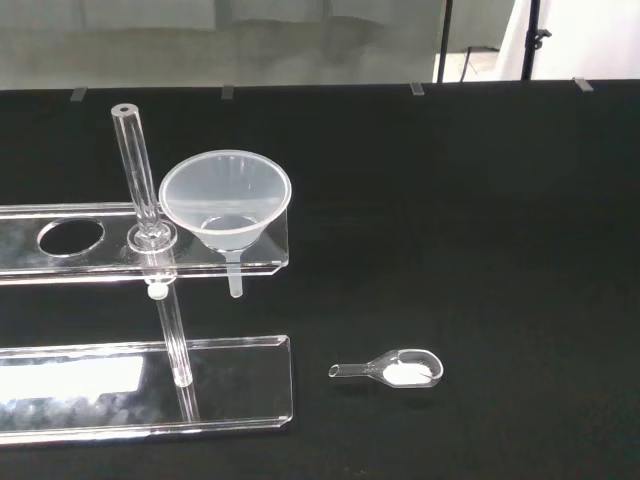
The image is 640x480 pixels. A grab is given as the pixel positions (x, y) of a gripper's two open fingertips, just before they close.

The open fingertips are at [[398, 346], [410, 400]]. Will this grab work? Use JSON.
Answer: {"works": true}

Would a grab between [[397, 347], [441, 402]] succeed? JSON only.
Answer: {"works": true}

